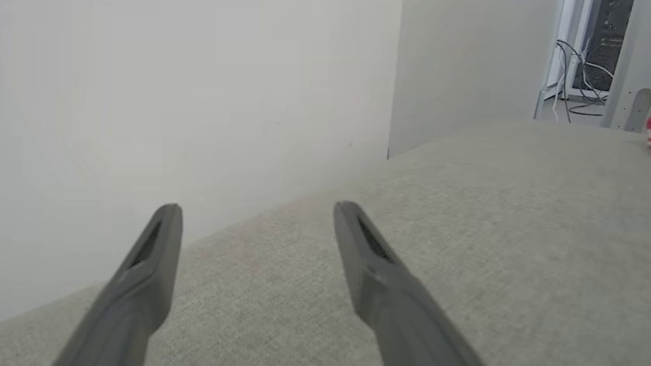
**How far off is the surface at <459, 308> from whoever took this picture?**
about 18.7 centimetres

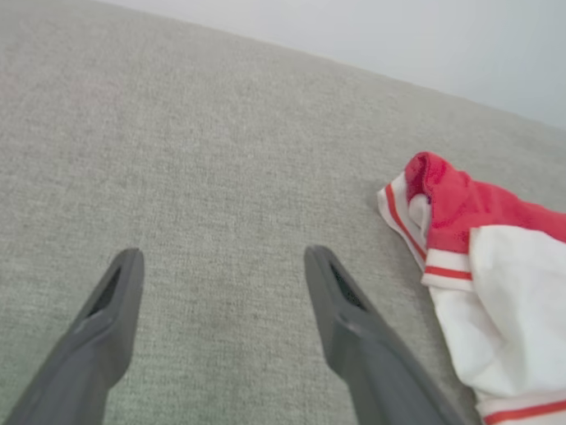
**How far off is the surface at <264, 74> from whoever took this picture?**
about 30.8 centimetres

